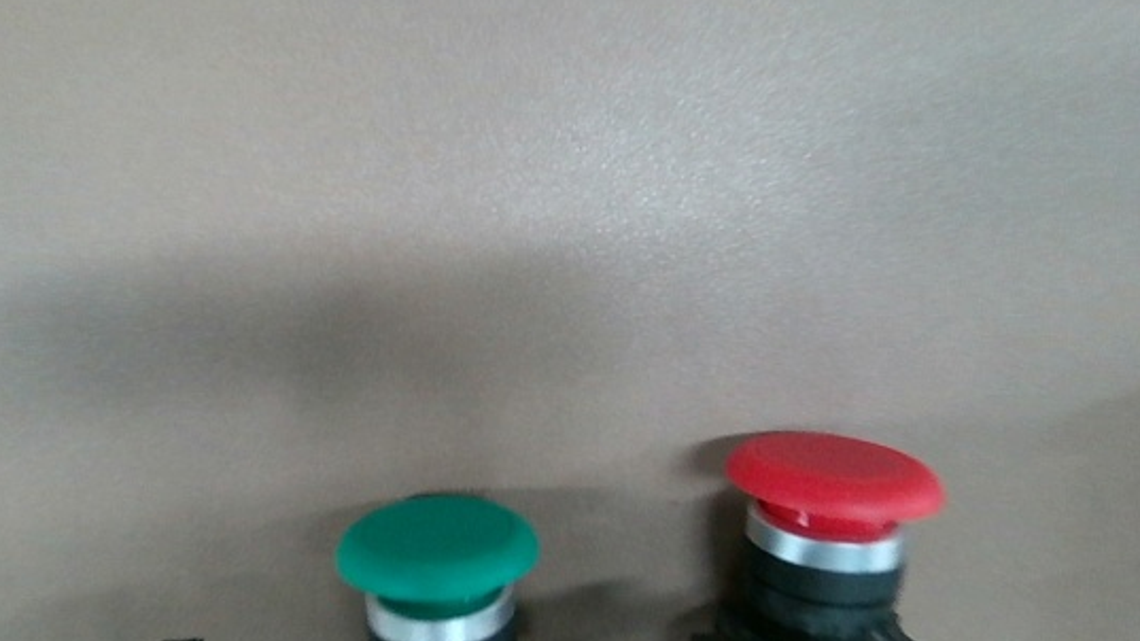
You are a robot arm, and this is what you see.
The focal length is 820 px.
Prompt: What's the camera's distance to the red-capped button? A rough figure will do.
Response: About 6 inches

